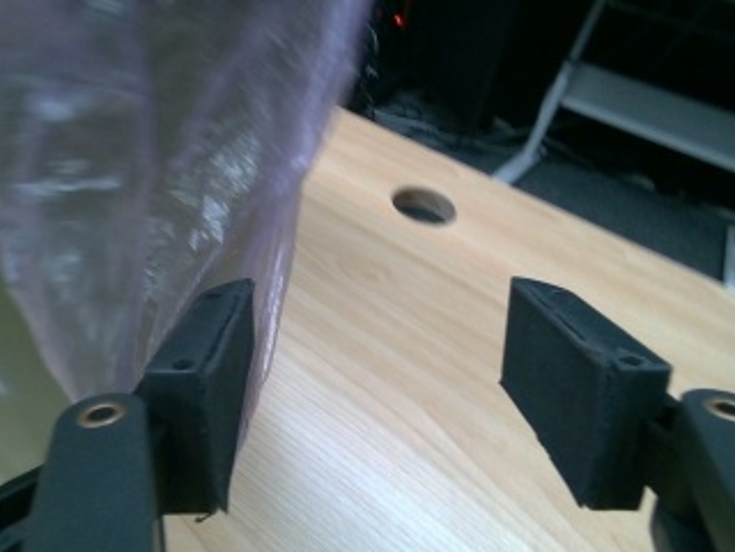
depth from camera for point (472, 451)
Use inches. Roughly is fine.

Close to 9 in.

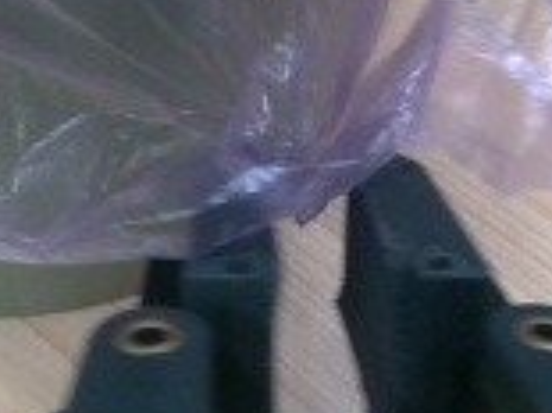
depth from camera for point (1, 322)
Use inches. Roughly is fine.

Close to 6 in.

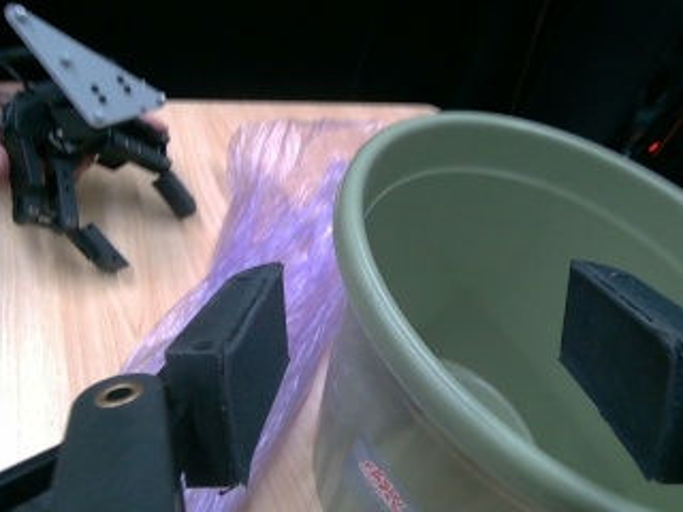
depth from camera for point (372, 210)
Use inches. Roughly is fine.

Close to 9 in.

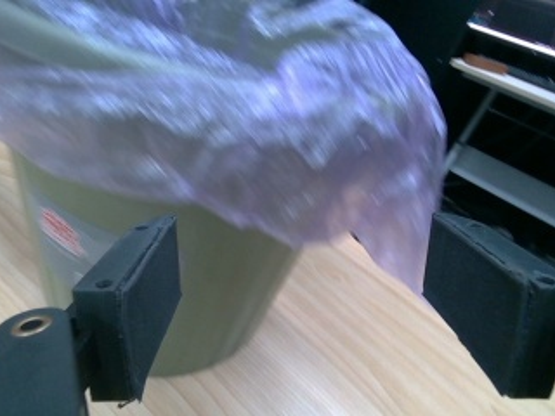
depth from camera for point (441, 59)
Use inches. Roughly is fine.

Close to 60 in.

